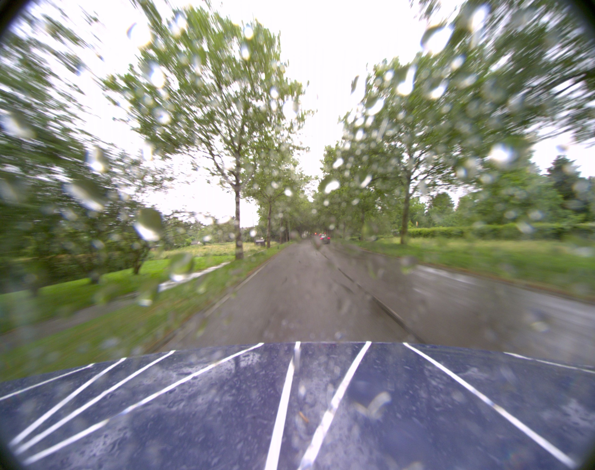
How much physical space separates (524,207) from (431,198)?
15.9m

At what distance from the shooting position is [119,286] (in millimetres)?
14243

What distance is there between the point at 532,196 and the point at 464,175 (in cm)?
1974

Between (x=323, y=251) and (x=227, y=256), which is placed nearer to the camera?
(x=323, y=251)

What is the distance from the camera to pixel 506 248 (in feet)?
62.0

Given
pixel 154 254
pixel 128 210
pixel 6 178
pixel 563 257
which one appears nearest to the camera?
pixel 6 178

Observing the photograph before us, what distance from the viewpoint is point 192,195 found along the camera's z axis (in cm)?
1645

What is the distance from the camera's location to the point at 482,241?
23803 millimetres

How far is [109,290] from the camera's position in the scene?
13092mm

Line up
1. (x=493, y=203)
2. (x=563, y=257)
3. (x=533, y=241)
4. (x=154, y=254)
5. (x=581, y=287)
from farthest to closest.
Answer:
1. (x=154, y=254)
2. (x=493, y=203)
3. (x=533, y=241)
4. (x=563, y=257)
5. (x=581, y=287)

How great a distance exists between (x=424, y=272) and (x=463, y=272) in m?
2.44

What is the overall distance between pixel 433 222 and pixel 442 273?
8389 cm

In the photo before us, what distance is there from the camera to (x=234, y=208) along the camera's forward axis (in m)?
14.7

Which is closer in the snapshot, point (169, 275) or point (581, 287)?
point (581, 287)

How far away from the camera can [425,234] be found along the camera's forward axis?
39.3 m

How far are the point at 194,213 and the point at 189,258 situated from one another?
19205mm

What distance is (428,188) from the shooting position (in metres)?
18.9

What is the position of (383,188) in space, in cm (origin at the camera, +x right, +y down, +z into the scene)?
(916, -527, 2266)

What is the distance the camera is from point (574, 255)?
48.0 feet

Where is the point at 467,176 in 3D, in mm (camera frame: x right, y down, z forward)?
(11051, -3998, 13720)

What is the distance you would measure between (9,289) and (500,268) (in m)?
27.1

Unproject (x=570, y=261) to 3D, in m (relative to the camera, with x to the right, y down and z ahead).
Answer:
(17.17, 1.53, 13.20)

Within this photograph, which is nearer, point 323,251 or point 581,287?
point 581,287
